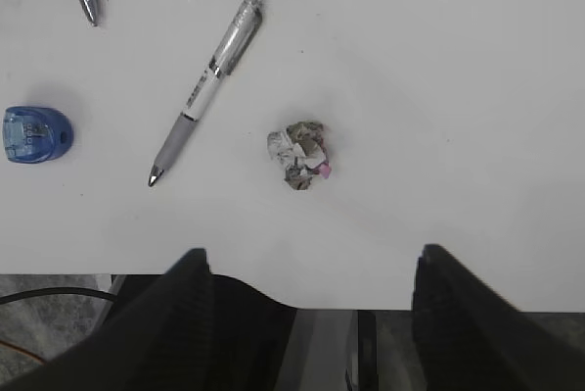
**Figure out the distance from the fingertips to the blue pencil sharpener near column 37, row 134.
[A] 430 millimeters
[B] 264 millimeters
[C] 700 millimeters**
B

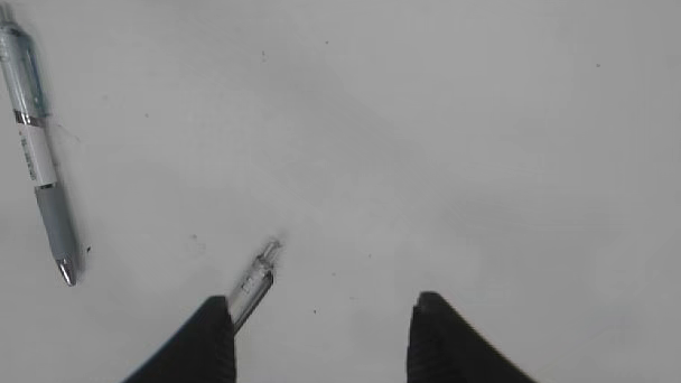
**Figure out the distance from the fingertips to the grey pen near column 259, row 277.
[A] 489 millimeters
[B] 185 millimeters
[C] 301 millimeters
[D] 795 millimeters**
B

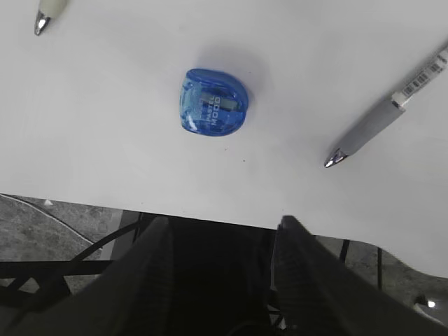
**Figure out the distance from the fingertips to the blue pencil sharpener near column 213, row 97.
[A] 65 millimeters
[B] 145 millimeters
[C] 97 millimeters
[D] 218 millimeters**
C

